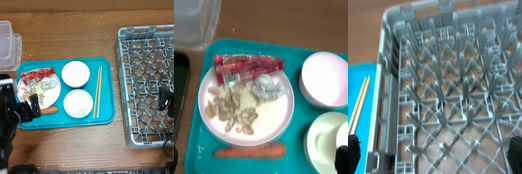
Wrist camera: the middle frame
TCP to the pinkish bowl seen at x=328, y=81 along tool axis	11.2 inches
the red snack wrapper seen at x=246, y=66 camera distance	12.7 inches
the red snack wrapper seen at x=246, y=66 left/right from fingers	0.8 inches to the left
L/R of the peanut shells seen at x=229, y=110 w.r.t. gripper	Left
